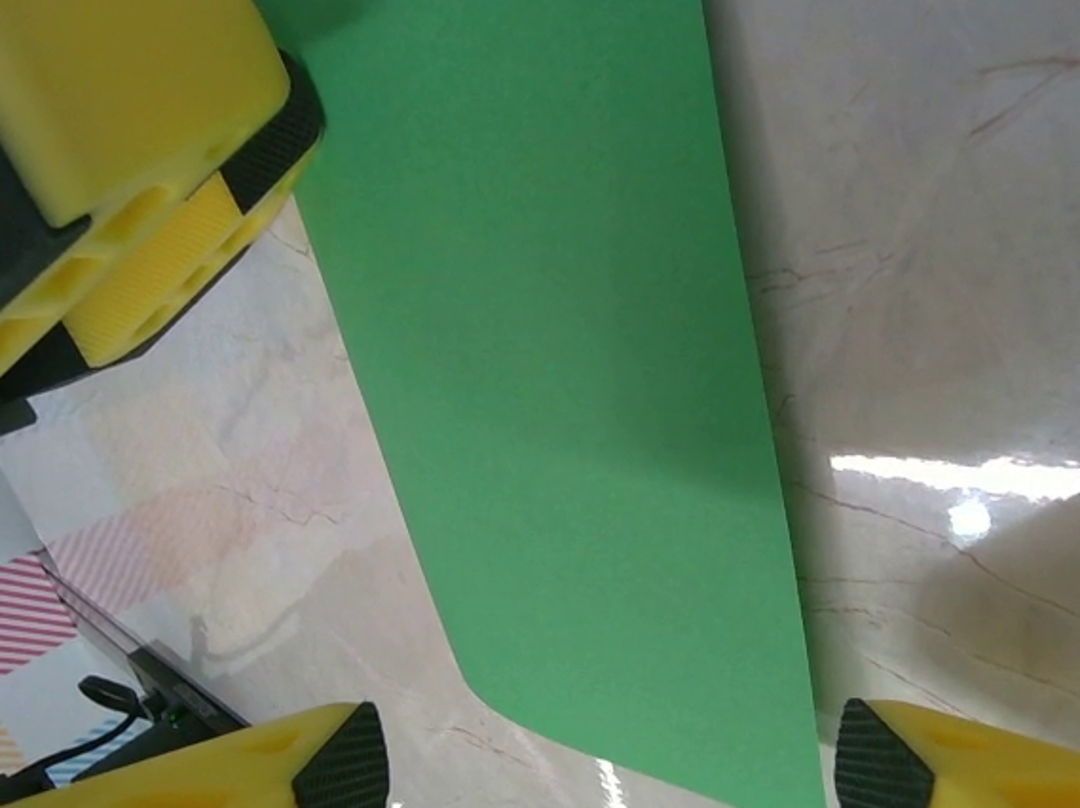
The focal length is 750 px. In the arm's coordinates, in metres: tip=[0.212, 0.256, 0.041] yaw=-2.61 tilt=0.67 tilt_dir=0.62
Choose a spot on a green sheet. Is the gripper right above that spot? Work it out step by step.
Green sheet: at (517, 194)
Where the gripper would land: (739, 603)
Offset right in the image ≈ -0.041 m
Offset up in the image ≈ 0.057 m
Image right, in the arm's axes = (cos(yaw), sin(yaw)) = (cos(-2.61), sin(-2.61)) = (-0.862, -0.507)
Image up, in the arm's axes = (-sin(yaw), cos(yaw)) = (0.507, -0.862)
Move = offset right × image right + offset up × image up = -0.041 × (-0.862, -0.507) + 0.057 × (0.507, -0.862) = (0.064, -0.028) m
Target = tip + move = (0.212, 0.256) + (0.064, -0.028) = (0.276, 0.228) m
Length of the move = √(0.064² + (-0.028)²) = 0.070 m
Lined up (within 0.02 m)? 0.070 ≥ 0.02, so no
